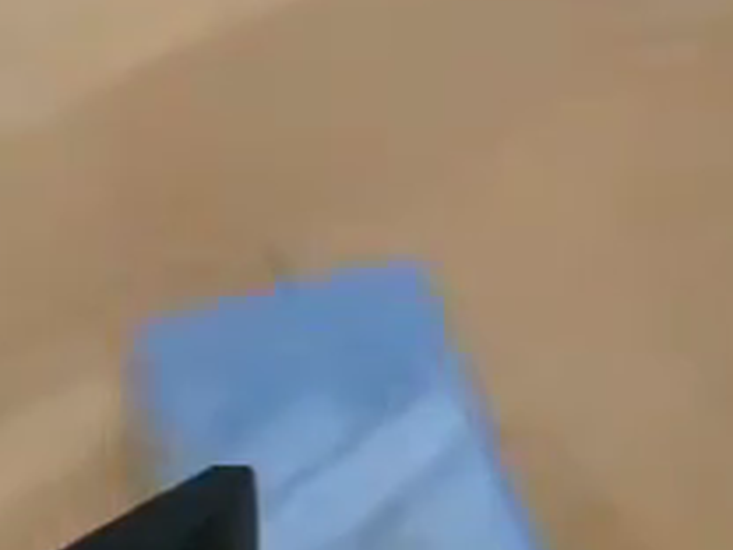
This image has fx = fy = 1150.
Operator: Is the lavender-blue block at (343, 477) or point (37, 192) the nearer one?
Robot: The lavender-blue block at (343, 477).
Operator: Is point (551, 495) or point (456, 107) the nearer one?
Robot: Point (551, 495).
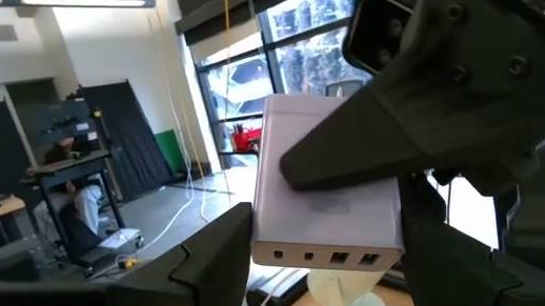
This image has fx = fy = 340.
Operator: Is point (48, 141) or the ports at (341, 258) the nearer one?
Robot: The ports at (341, 258).
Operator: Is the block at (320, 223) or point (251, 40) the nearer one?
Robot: The block at (320, 223).
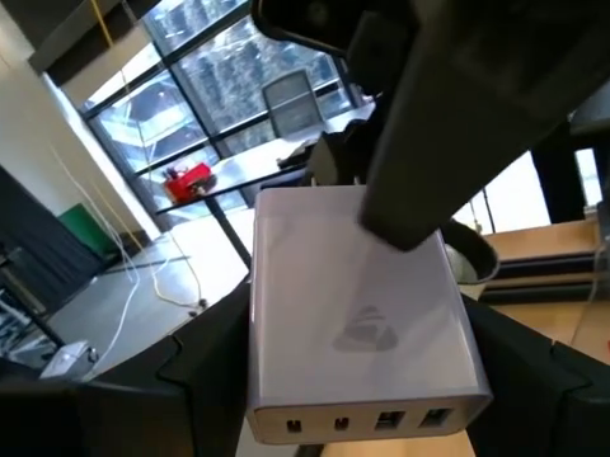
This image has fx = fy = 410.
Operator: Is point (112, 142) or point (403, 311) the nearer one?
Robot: Point (403, 311).
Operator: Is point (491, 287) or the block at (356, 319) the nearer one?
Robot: The block at (356, 319).
